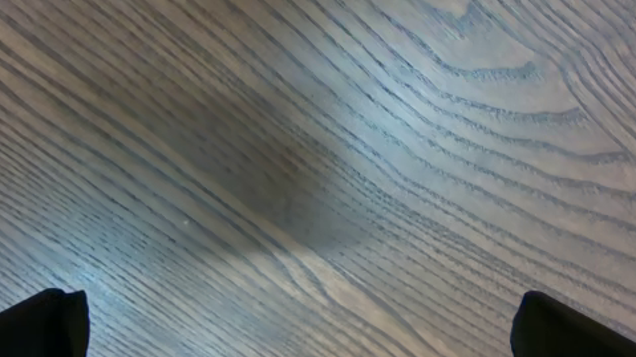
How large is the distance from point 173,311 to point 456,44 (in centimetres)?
17.0

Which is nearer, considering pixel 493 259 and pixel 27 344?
pixel 27 344

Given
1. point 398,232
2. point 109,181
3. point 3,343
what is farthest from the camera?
point 398,232

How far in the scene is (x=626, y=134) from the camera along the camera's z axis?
202mm

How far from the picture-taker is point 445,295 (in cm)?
21.1

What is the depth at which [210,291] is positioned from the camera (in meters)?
0.194

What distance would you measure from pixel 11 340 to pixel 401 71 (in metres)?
0.158

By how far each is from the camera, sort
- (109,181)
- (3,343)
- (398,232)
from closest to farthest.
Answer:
(3,343)
(109,181)
(398,232)

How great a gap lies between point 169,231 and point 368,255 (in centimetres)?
9.0

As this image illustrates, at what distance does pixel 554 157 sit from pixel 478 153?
3.6 centimetres

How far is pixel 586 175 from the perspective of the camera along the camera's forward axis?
0.673 ft

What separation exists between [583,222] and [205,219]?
17.5cm

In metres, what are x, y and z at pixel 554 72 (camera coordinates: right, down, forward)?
(0.101, -0.046, 0.190)

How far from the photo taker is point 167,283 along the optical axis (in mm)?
190

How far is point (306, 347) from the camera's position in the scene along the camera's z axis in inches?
8.18

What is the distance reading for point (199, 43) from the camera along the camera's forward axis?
0.547ft

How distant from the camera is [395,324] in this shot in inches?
8.32

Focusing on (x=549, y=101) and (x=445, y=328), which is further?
(x=445, y=328)

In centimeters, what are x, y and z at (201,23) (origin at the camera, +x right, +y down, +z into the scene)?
(-4.6, -6.1, 16.5)

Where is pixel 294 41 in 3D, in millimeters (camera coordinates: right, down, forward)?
(-10, -55, 172)

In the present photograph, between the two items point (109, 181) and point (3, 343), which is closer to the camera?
point (3, 343)

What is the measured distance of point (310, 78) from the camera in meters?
0.177

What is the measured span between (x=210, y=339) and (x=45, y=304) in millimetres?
124
